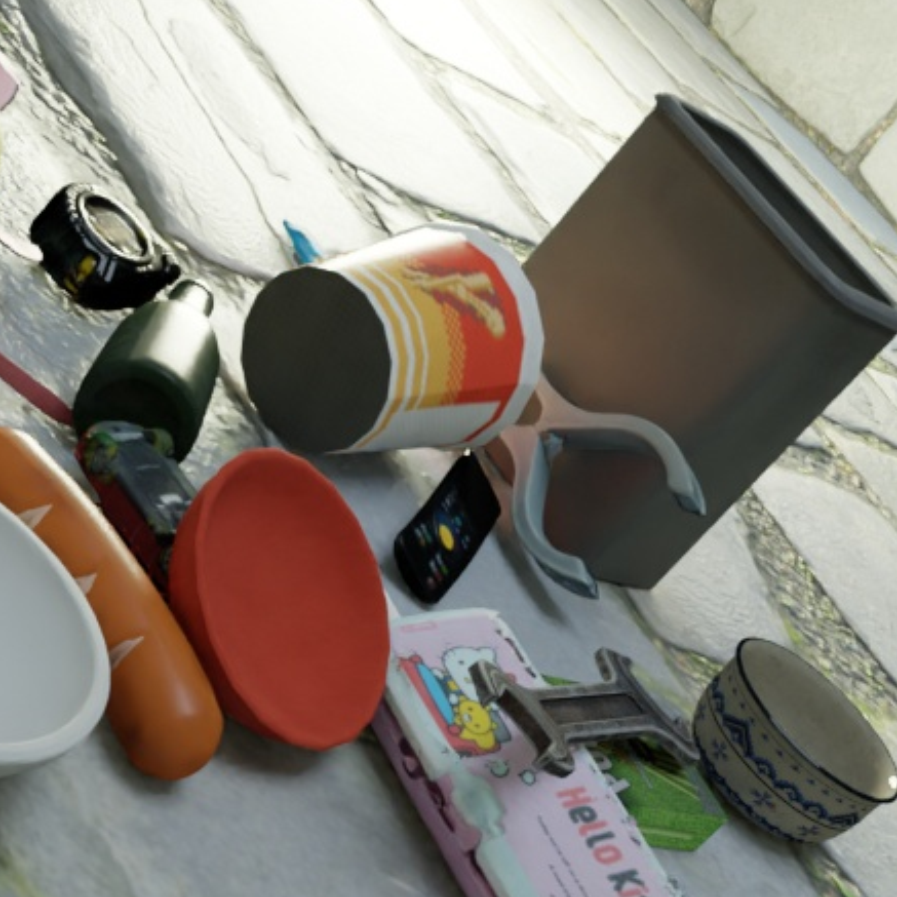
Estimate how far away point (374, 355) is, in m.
0.922
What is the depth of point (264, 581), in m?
0.734
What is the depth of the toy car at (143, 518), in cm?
78.3
